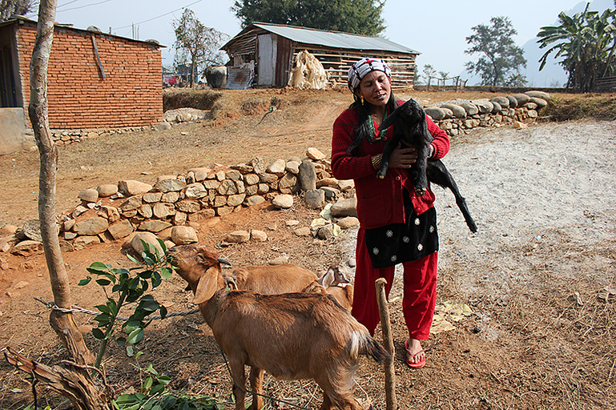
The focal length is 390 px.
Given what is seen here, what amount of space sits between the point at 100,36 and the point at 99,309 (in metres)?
13.9

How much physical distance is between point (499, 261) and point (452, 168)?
11.4 ft

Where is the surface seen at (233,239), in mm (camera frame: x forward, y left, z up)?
(5641, 1072, -490)

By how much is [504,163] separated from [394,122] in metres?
5.94

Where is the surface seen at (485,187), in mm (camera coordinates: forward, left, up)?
(6516, -2955, 286)

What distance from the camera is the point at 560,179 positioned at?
6.48m

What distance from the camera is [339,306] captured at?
7.13 ft

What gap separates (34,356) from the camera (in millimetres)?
3312

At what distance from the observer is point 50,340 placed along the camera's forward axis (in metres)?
3.55

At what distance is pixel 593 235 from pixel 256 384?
169 inches

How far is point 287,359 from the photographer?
7.09 ft

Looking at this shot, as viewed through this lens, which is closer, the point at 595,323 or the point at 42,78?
the point at 42,78

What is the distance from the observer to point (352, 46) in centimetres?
2177

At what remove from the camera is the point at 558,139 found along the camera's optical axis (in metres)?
8.16

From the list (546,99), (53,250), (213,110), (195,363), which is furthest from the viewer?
(213,110)

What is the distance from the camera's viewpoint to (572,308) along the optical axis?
3.37m

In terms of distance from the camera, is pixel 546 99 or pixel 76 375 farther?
pixel 546 99

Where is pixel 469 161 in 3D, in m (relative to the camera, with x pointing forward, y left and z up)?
(7.71, -3.17, 0.86)

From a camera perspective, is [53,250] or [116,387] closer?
[53,250]

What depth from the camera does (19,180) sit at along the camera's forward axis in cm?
923

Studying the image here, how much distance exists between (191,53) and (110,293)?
2546 cm

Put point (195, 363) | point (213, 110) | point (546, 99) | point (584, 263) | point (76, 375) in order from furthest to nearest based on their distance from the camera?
point (213, 110), point (546, 99), point (584, 263), point (195, 363), point (76, 375)

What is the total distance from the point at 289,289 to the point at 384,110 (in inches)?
65.7
